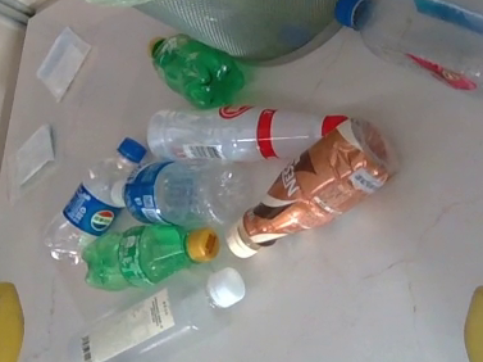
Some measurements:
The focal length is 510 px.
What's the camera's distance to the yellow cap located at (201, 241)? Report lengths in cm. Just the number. 45.5
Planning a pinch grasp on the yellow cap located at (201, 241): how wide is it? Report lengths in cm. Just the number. 2.9
